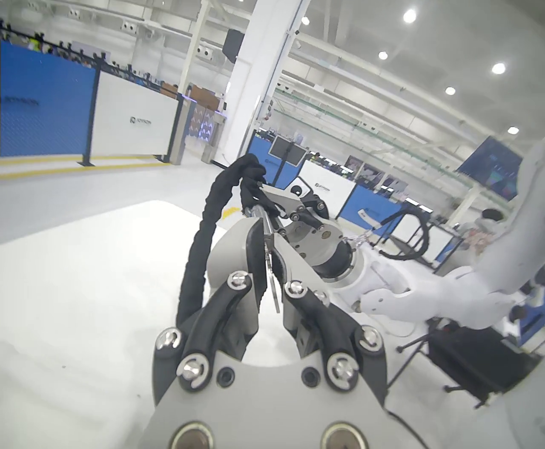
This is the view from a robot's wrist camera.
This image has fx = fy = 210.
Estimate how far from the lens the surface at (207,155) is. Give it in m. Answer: About 4.328 m.
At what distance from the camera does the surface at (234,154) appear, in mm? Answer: About 4353 mm.
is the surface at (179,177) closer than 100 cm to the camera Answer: No.
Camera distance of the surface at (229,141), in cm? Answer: About 429.2 cm.
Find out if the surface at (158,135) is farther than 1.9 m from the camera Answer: Yes.
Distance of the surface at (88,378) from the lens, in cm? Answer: About 21.9 cm.
